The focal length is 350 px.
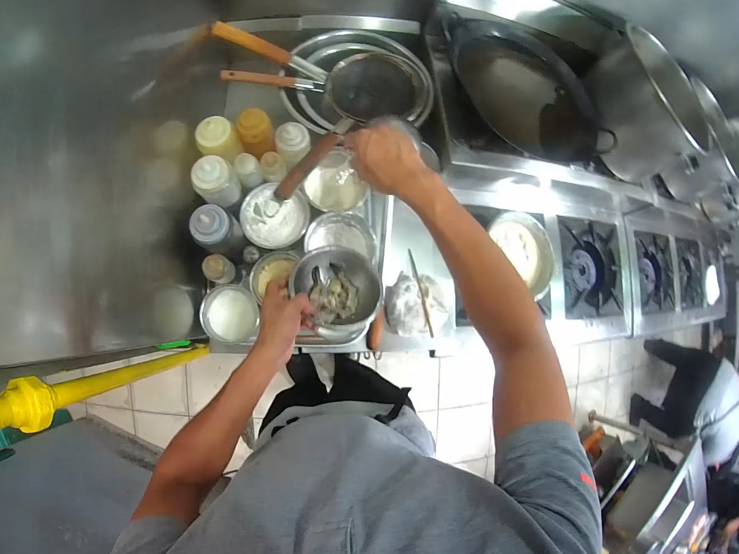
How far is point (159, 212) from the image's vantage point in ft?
1.75

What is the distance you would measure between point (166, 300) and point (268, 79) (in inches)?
20.37

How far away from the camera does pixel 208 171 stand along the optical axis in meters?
0.52

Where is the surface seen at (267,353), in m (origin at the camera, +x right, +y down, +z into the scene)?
(-0.141, 0.107, 0.460)

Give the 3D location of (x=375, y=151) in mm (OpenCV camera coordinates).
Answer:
(11, -158, 417)

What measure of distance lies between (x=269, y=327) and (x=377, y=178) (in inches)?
9.88

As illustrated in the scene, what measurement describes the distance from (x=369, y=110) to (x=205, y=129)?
1.228 ft

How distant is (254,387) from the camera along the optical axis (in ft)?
1.45

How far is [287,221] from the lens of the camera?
686mm

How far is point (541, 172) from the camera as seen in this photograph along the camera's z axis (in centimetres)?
87.6

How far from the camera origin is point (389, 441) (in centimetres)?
44.1

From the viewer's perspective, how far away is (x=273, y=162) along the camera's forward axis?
0.63 metres

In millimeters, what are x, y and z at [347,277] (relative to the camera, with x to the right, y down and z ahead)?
(-39, 1, 617)

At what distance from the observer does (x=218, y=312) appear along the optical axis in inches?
26.74

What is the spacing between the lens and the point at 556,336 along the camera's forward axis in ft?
5.30

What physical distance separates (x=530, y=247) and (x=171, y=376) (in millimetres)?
1486
